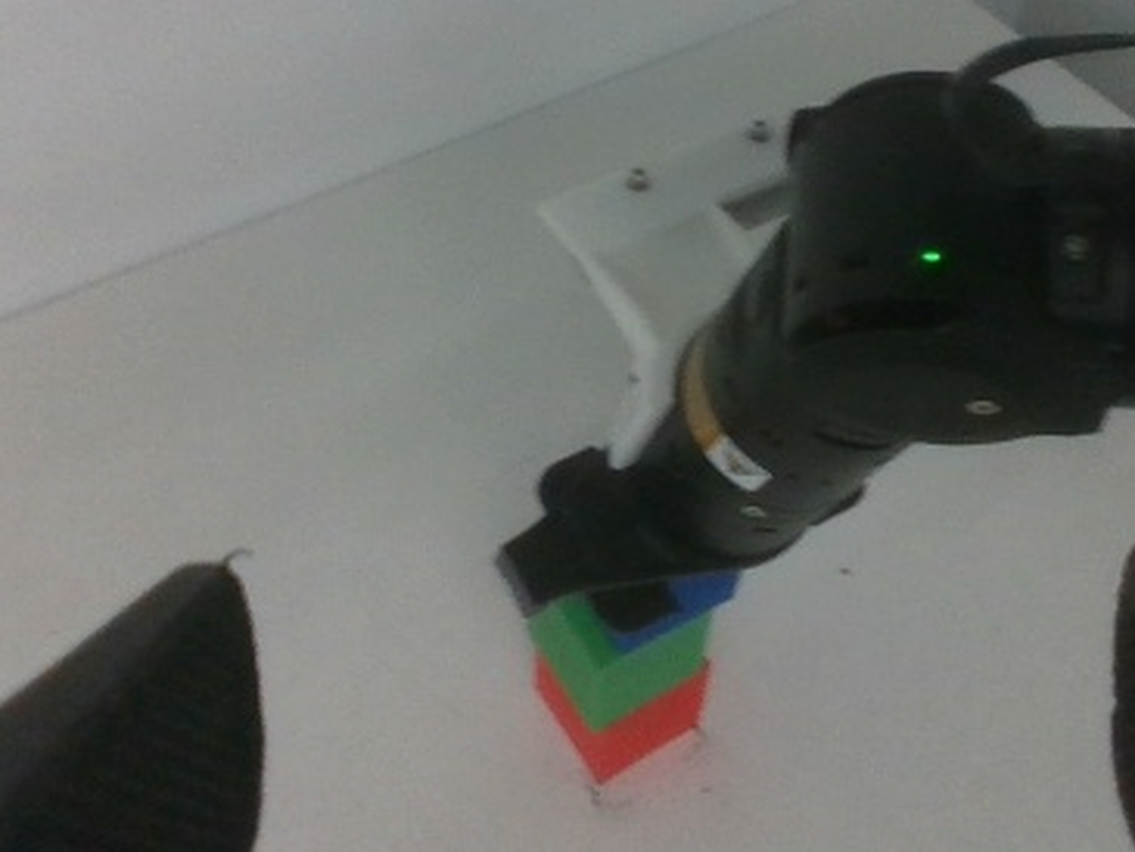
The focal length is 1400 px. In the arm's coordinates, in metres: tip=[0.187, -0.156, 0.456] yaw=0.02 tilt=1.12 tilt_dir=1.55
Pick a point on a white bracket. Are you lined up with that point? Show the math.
White bracket: pixel (648, 253)
Going straight down, the gripper lands: below the picture
Error right in the picture ≈ 0.013 m
Error up in the picture ≈ 0.219 m
Picture right, in the arm's axes = (cos(yaw), sin(yaw)) = (cos(0.02), sin(0.02)) = (1.000, 0.020)
Picture up, in the arm's axes = (-sin(yaw), cos(yaw)) = (-0.020, 1.000)
Move = error right × picture right + error up × picture up = 0.013 × (1.000, 0.020) + 0.219 × (-0.020, 1.000) = (0.009, 0.219) m
Target = tip + move = (0.187, -0.156) + (0.009, 0.219) = (0.196, 0.063) m
Distance to move = √(0.009² + 0.219²) = 0.219 m
Lined up (within 0.02 m)? 0.219 ≥ 0.02, so no
